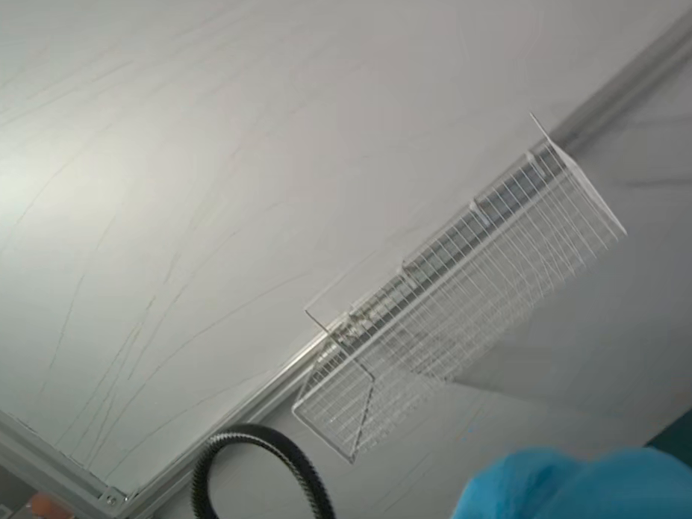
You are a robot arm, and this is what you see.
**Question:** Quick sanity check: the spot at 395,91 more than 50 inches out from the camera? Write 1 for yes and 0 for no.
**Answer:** 0

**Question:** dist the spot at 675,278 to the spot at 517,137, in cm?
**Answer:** Approximately 27.6 centimeters.

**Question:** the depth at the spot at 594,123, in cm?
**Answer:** 51.6 centimeters or so.

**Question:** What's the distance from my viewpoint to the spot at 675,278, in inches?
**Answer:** 22.3 inches.

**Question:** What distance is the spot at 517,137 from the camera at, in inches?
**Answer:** Estimated at 21.4 inches.

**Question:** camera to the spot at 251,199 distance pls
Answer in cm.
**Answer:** It's 62.8 centimeters away.

